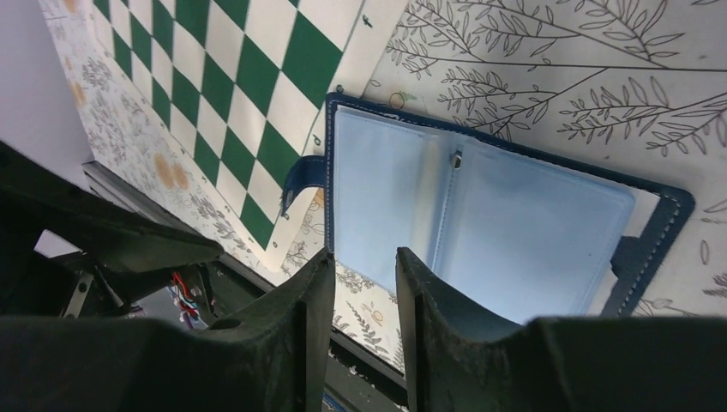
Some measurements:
Report the depth value at pixel 377,61. (Unit: centimeters) -> Approximately 17.2 cm
Pixel 417,389: more than 3.8 cm from the lens or not? -> Yes
Based on this photo, what's the distance between pixel 417,389 and pixel 581,45, in centimeters? -> Approximately 11.8 cm
How far are pixel 568,285 and pixel 377,61 from each other, in centimeters? -> Approximately 12.5 cm
Compared with pixel 581,45, is pixel 267,287 farther from the camera? -> Yes
Find the distance between pixel 399,167 and pixel 363,333. (Unit: centimeters) -> Approximately 14.0 cm
